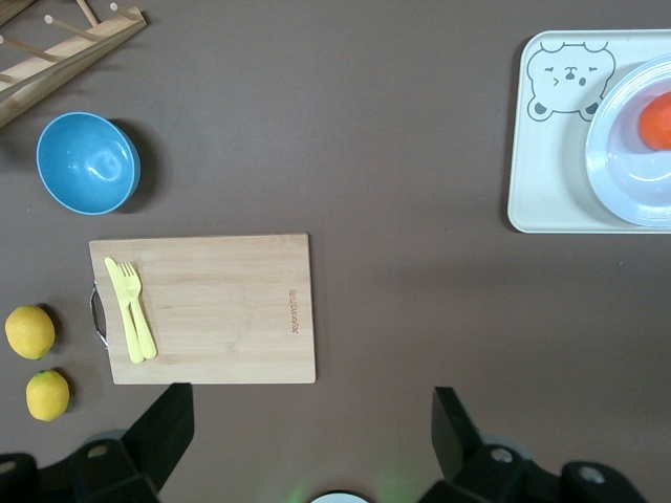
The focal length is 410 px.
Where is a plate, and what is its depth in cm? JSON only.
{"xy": [630, 173], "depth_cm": 56.4}
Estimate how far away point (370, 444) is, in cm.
67.6
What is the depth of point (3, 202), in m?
0.608
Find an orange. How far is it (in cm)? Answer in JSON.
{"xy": [655, 115], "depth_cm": 51.3}
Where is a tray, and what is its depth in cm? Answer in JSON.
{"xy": [553, 198], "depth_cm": 57.5}
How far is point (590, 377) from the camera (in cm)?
63.2
